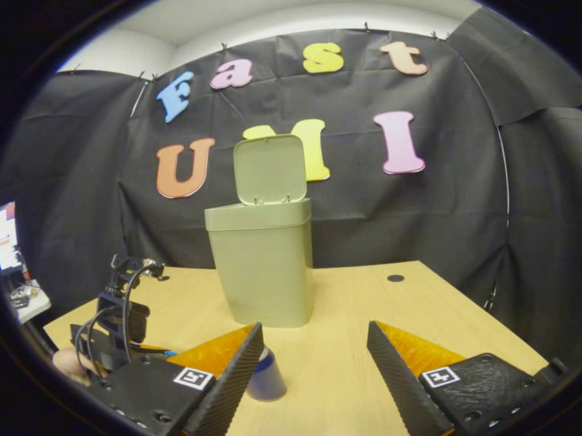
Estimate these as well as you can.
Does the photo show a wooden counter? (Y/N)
Y
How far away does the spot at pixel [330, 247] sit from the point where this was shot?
The depth is 0.81 metres.
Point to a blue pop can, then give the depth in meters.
[267, 378], 0.19 metres
